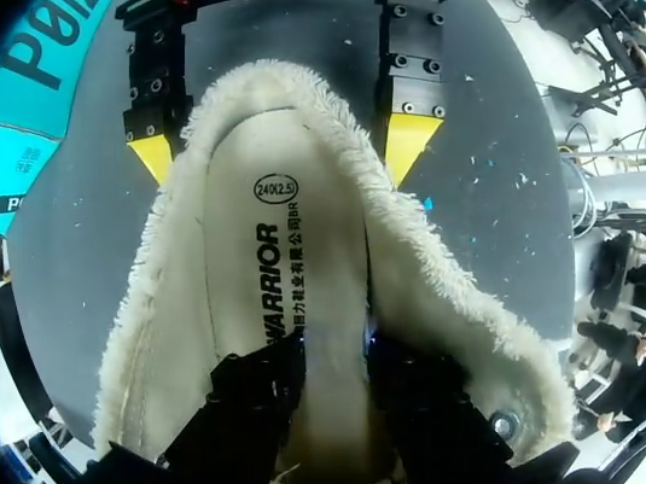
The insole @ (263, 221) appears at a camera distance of one hundred six millimetres.
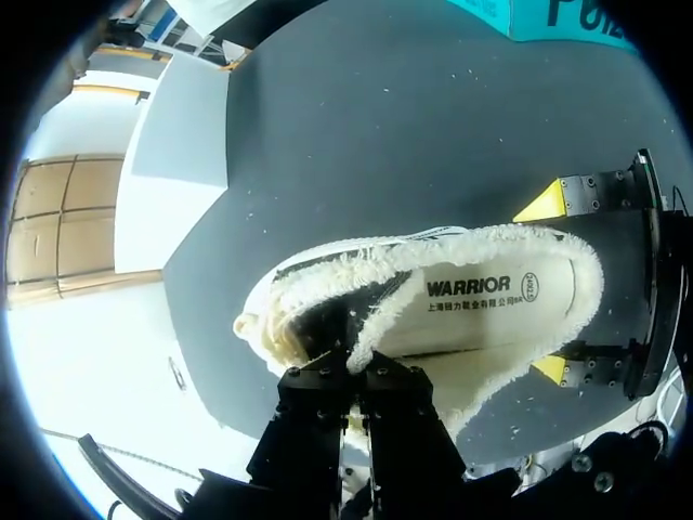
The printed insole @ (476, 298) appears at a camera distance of one hundred twenty-six millimetres.
